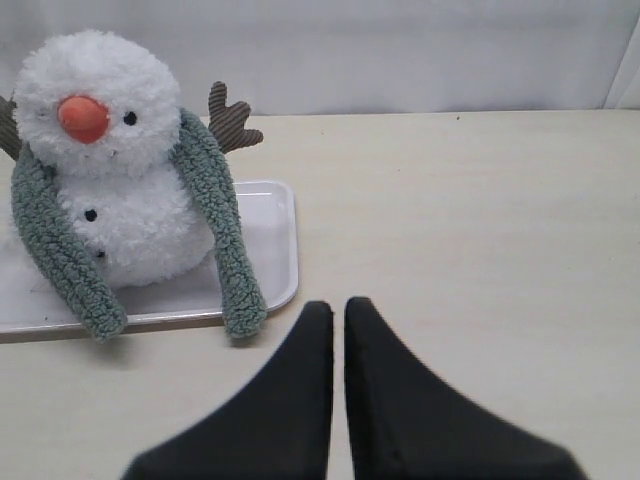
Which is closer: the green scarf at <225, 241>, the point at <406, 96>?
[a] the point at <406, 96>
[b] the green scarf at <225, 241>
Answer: [b]
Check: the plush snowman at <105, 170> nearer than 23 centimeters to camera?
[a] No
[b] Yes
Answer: [a]
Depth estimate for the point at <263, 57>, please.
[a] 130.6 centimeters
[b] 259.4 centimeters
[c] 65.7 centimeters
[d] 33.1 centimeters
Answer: [c]
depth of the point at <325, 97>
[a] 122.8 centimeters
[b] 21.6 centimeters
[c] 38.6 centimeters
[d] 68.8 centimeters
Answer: [d]
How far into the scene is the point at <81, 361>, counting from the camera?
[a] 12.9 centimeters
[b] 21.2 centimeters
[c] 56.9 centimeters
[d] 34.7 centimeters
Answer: [d]
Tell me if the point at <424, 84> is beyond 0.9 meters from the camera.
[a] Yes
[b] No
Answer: [b]
